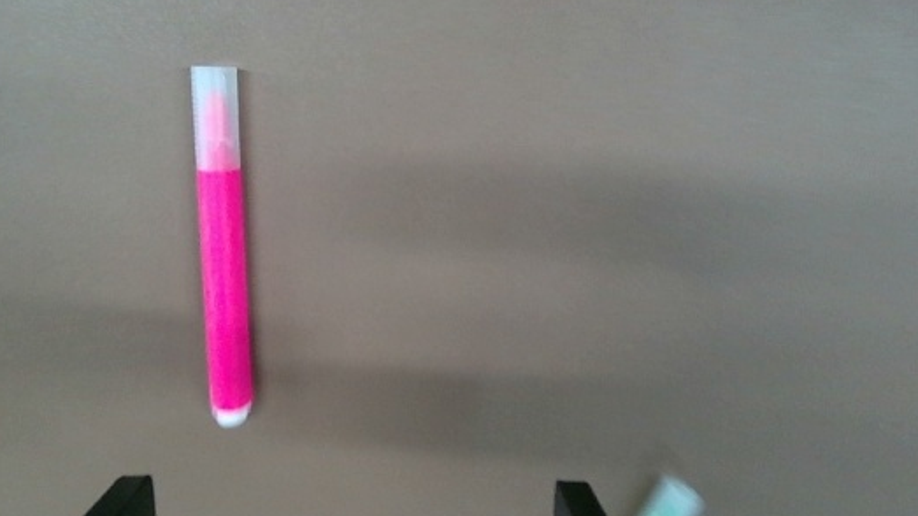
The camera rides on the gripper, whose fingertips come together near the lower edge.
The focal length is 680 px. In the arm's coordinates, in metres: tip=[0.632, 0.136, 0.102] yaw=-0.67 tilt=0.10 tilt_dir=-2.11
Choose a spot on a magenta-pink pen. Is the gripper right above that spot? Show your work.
Magenta-pink pen: pixel (213, 81)
Where the gripper would land: (372, 345)
Offset right in the picture ≈ -0.052 m
Offset up in the picture ≈ 0.100 m
Picture right, in the arm's axes = (cos(yaw), sin(yaw)) = (cos(-0.67), sin(-0.67)) = (0.784, -0.621)
Picture up, in the arm's axes = (-sin(yaw), cos(yaw)) = (0.621, 0.784)
Move = offset right · picture right + offset up · picture up = -0.052 · (0.784, -0.621) + 0.100 · (0.621, 0.784) = (0.021, 0.111) m
Goal = tip + move = (0.632, 0.136) + (0.021, 0.111) = (0.653, 0.247) m
Length of the move = √(0.021² + 0.111²) = 0.113 m
Lined up (within 0.02 m)? 0.113 ≥ 0.02, so no
